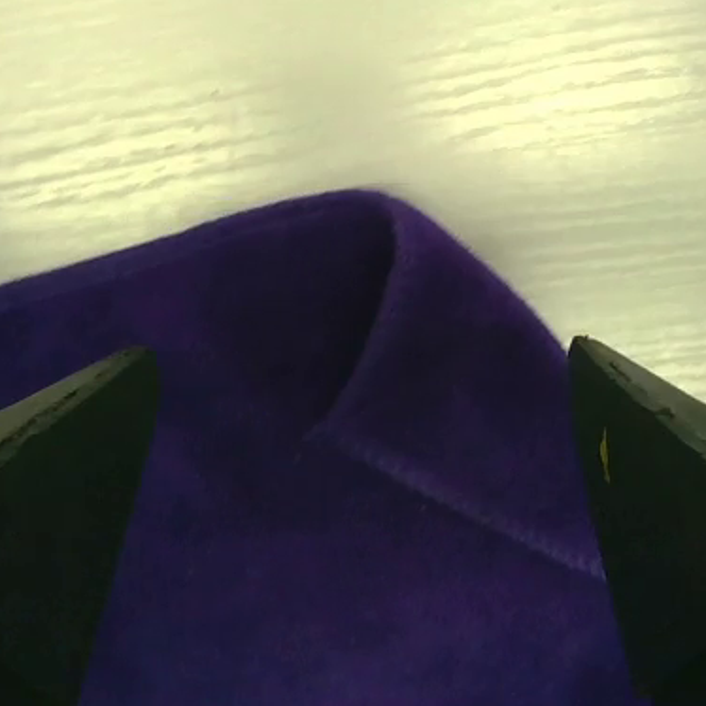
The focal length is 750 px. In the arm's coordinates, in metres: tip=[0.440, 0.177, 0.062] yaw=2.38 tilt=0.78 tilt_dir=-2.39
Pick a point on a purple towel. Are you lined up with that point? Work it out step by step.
Purple towel: at (359, 538)
Going straight down, the gripper lands at: (359, 334)
Error right in the picture ≈ -0.001 m
Error up in the picture ≈ -0.054 m
Picture right, in the arm's axes = (cos(yaw), sin(yaw)) = (cos(2.38), sin(2.38)) = (-0.724, 0.690)
Picture up, in the arm's axes = (-sin(yaw), cos(yaw)) = (-0.690, -0.724)
Move = error right · picture right + error up · picture up = -0.001 · (-0.724, 0.690) + (-0.054) · (-0.690, -0.724) = (0.038, 0.038) m
Goal = tip + move = (0.440, 0.177) + (0.038, 0.038) = (0.478, 0.215) m
Length of the move = √(0.038² + 0.038²) = 0.054 m
Lined up (within 0.02 m)? 0.054 ≥ 0.02, so no
